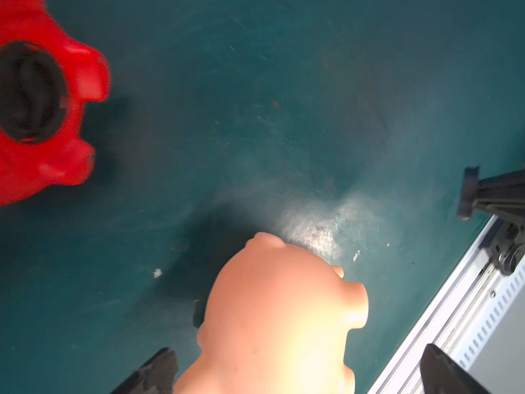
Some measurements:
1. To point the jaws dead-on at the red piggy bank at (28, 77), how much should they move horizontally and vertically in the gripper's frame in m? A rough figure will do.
Left: 0.12 m and up: 0.09 m.
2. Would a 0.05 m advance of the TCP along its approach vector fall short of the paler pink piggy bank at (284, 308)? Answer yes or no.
No.
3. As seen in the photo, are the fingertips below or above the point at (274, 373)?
Above.
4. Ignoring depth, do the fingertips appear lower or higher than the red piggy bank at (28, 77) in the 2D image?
Lower.
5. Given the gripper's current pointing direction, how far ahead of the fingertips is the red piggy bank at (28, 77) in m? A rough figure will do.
0.06 m.
